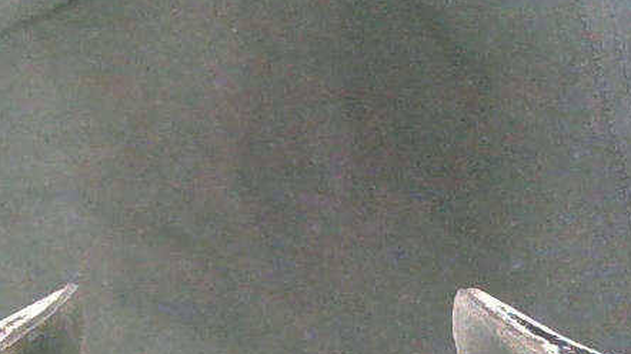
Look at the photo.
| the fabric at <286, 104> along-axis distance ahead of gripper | 0.08 m |
